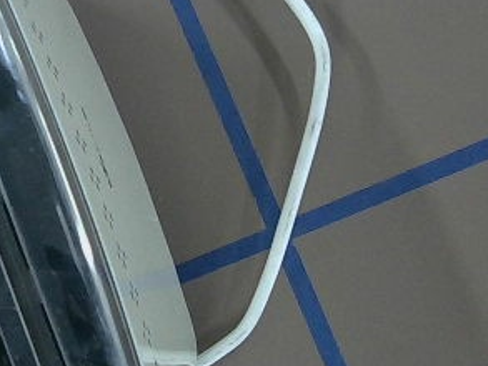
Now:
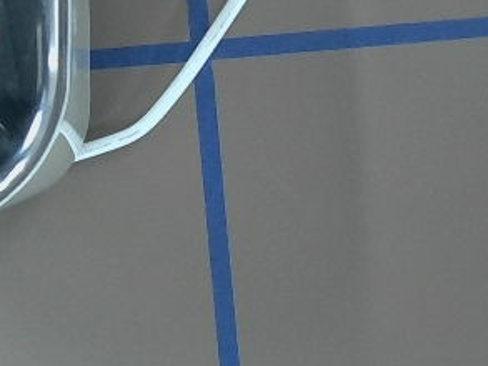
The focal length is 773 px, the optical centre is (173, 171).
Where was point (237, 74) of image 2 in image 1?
[320, 244]
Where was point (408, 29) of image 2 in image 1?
[473, 150]
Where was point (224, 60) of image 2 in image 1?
[303, 236]
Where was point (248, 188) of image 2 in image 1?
[367, 351]
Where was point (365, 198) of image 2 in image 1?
[486, 327]
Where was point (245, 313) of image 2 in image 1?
out of view
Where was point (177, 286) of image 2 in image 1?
out of view
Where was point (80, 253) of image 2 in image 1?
out of view
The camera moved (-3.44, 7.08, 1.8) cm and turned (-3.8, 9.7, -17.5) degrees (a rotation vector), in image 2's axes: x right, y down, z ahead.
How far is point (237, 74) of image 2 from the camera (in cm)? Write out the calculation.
Same point in image 1: (320, 244)
Lens distortion: small
With the camera's turn undone = (320, 244) rotated by (3.8, -9.7, 17.5) degrees = (169, 213)
Disparity in y = 213 − 74 = 139 px
Pixels from centre = 213 − 171 = 42 px
Depth = (focal length × move down − pixels from centre × move ahead) ÷ disparity = (773 × 7.08 − 42 × 1.8) ÷ 139 = (5472.84 − 75.6) ÷ 139 = 5397.24 ÷ 139 = 38.8 cm
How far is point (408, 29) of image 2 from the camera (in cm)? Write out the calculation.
Same point in image 1: (473, 150)
Lens distortion: small
With the camera's turn undone = (473, 150) rotated by (3.8, -9.7, 17.5) degrees = (333, 169)
Disparity in y = 169 − 29 = 140 px
Pixels from centre = 169 − 171 = -2 px
Depth = (focal length × move down − pixels from centre × move ahead) ÷ disparity = (773 × 7.08 − (-2) × 1.8) ÷ 140 = (5472.84 − (-3.6)) ÷ 140 = 5476.44 ÷ 140 = 39.1 cm
